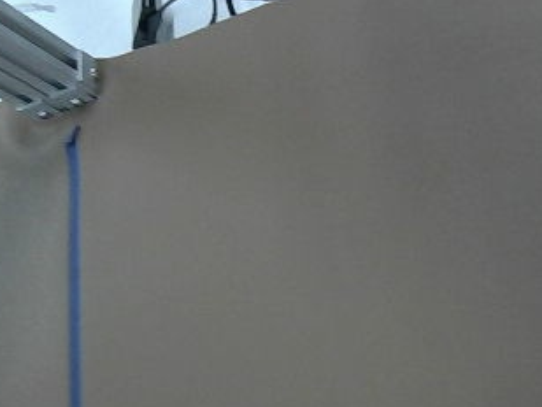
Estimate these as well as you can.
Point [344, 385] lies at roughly 45.9cm from the camera.
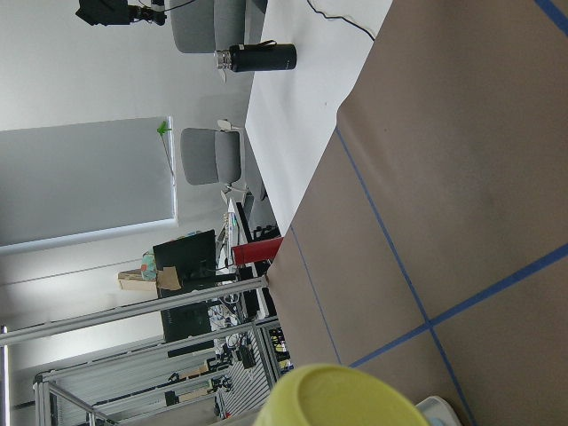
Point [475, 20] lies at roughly 45.5cm from the camera.
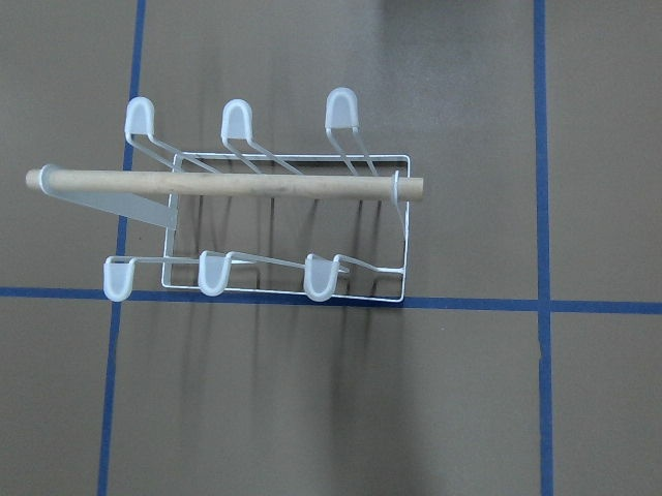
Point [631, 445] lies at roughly 38.4cm from the camera.
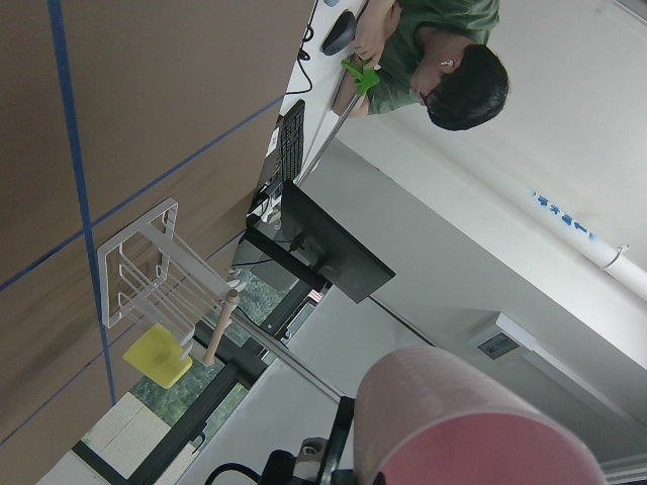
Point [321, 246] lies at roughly 117.2cm from the camera.
